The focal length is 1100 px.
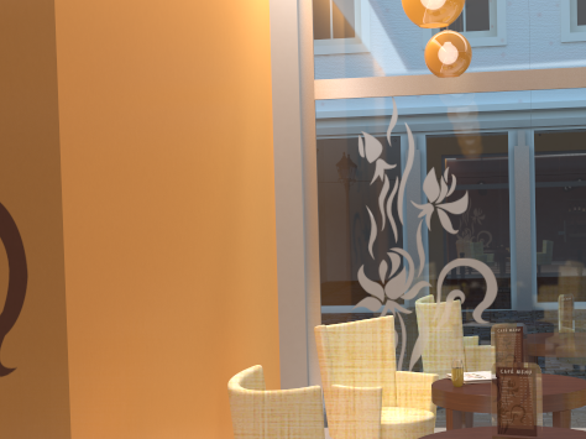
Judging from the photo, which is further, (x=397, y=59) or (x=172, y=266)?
(x=397, y=59)

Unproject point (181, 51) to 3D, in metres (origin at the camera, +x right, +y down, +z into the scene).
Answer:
(-0.57, -0.85, 5.66)

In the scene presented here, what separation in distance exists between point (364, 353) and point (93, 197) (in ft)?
9.23

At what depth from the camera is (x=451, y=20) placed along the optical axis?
5100 mm

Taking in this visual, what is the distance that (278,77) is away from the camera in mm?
7973

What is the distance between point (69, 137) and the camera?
4.13 m

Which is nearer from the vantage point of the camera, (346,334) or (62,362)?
(62,362)

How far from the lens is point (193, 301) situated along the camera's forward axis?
18.8 feet

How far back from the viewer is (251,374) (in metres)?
4.43

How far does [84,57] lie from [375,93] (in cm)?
389

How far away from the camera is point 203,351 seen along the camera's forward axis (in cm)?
589

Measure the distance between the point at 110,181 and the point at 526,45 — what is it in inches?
163

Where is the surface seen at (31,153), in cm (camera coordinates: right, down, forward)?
(-89, -22, 378)

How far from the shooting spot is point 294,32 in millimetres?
7958

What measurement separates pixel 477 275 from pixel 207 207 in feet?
8.34

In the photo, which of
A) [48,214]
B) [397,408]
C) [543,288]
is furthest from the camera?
[543,288]

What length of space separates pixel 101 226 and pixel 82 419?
0.78m

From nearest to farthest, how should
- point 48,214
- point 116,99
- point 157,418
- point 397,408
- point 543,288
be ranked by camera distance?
point 48,214
point 116,99
point 157,418
point 397,408
point 543,288

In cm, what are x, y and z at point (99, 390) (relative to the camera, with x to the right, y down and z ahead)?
(-77, 68, 433)

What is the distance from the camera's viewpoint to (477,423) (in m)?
7.80

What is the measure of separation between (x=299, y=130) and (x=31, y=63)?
4245 mm

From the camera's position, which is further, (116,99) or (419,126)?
(419,126)

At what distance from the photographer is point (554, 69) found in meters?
7.70
